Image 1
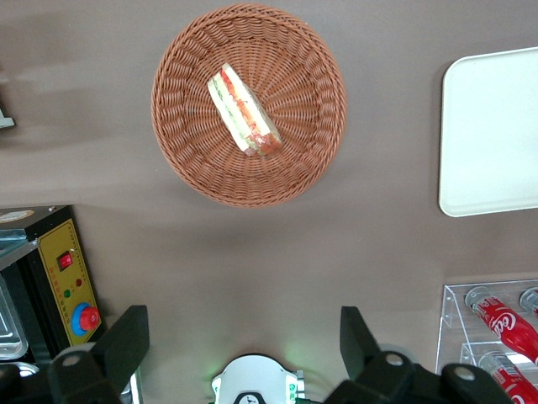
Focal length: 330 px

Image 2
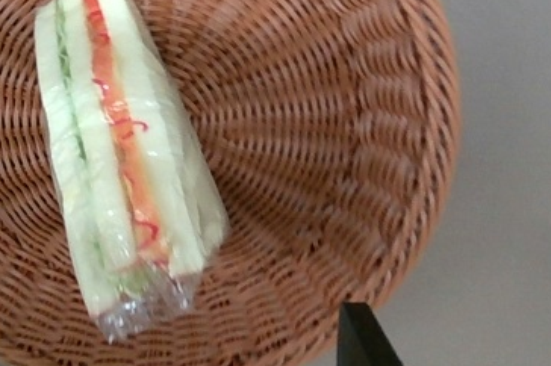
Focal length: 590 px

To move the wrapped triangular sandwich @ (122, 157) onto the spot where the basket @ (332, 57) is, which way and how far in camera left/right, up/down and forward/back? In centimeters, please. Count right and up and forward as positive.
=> [9.7, 4.8, 7.8]
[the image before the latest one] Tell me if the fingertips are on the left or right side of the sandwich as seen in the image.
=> right
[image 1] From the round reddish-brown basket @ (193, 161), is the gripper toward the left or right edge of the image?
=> right
